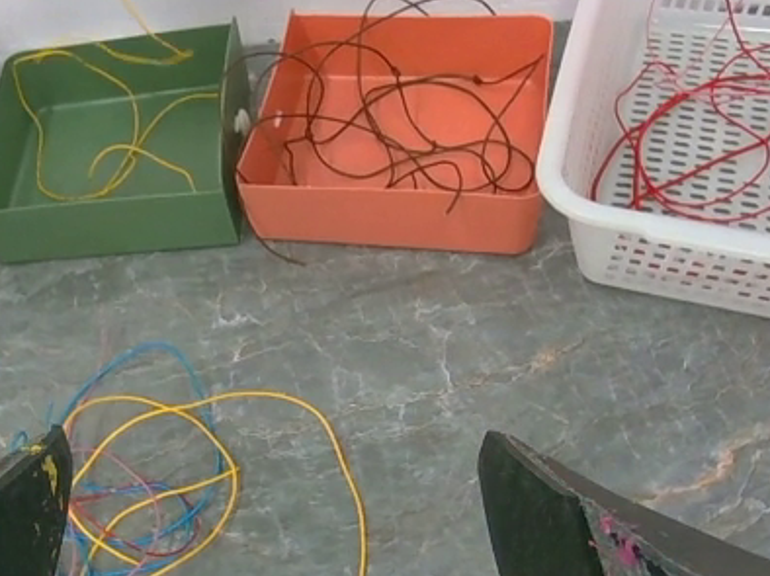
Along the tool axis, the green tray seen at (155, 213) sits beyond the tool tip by 33.3 centimetres.
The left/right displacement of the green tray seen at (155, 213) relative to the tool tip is 8.4 centimetres left.
